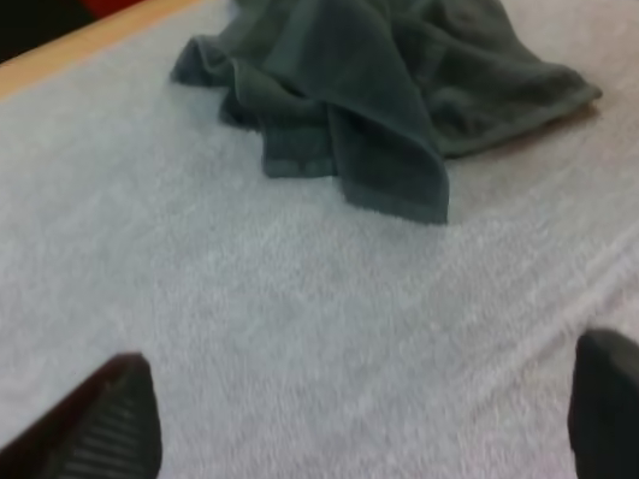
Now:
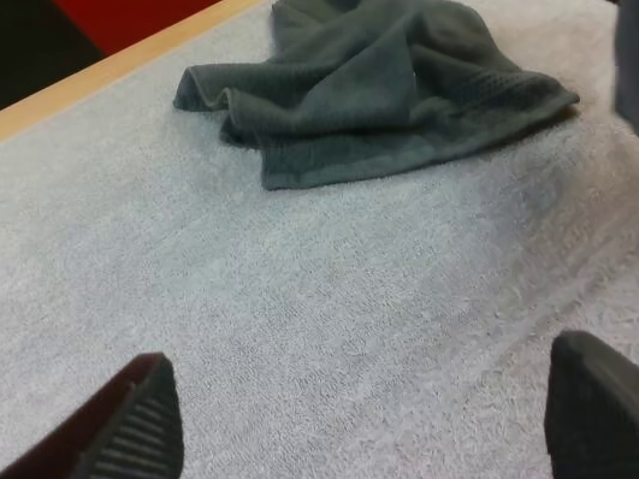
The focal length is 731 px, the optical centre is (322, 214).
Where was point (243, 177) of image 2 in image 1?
[243, 162]
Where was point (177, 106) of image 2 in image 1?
[174, 79]
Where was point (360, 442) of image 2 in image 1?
[360, 461]
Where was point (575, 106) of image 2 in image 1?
[596, 103]
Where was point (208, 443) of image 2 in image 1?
[197, 453]
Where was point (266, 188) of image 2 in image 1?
[267, 175]
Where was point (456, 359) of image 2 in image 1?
[465, 374]
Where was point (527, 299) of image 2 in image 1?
[542, 311]
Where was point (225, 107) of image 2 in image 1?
[226, 83]
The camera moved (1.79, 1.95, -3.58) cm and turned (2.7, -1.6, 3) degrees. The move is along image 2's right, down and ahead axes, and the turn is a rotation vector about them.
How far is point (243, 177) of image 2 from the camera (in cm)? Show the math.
Match in image 1: (243, 162)
Lens distortion: small
Without the rotation = (243, 162) rotated by (-2.7, 1.6, -3) degrees = (262, 200)
Disparity in y = 200 - 177 = 23 px
Pixels from centre = 200 - 214 = -14 px
Depth = (focal length * move down - pixels from centre * move ahead) / disparity = (731 * 1.95 - (-14) * (-3.58)) / 23 = (1425.45 - 50.12) / 23 = 1375.33 / 23 = 59.8 cm
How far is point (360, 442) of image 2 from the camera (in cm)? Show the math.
Match in image 1: (360, 461)
Lens distortion: small
Without the rotation = (360, 461) rotated by (-2.7, 1.6, -3) degrees = (395, 498)
Disparity in y = 498 - 442 = 56 px
Pixels from centre = 498 - 214 = 284 px
Depth = (focal length * move down - pixels from centre * move ahead) / disparity = (731 * 1.95 - 284 * (-3.58)) / 56 = (1425.45 - (-1016.72)) / 56 = 2442.17 / 56 = 43.6 cm
